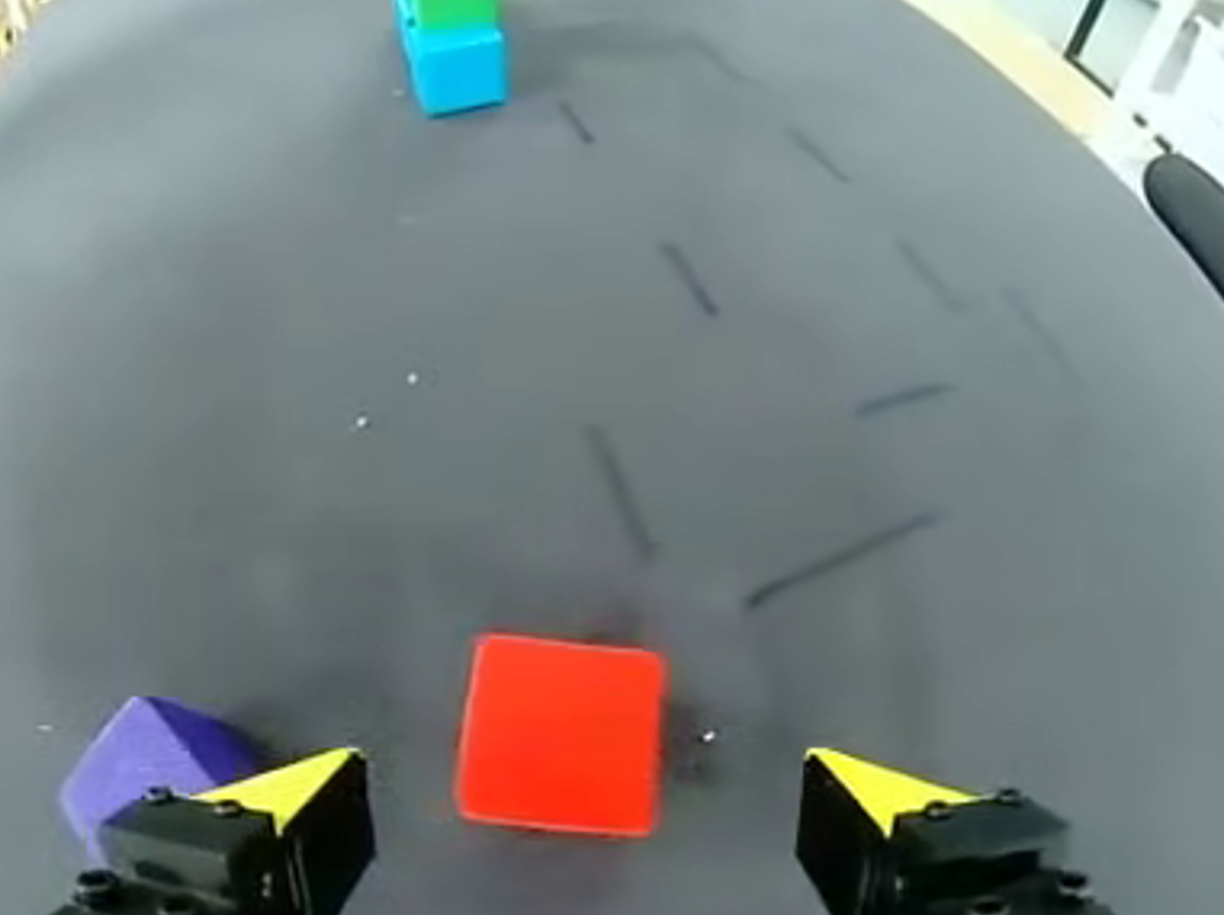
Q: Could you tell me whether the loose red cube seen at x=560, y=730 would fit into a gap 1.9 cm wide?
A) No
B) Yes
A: A
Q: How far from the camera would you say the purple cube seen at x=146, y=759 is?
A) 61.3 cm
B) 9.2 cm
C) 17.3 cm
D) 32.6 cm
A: B
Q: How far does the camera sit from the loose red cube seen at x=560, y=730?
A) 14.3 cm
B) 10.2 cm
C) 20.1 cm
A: B
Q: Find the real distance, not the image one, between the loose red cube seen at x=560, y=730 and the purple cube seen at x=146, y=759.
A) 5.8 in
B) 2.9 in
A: B
